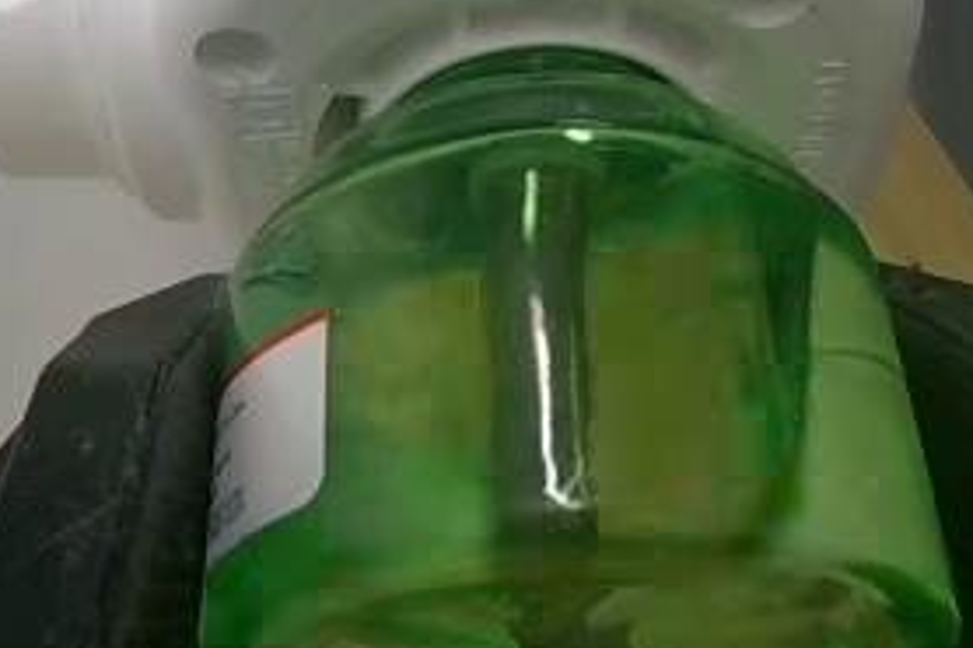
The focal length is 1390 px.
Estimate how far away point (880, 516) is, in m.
0.066
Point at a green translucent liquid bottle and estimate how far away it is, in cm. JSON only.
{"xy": [575, 509], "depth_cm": 6.1}
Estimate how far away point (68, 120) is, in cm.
10.1
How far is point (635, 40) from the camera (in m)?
0.085
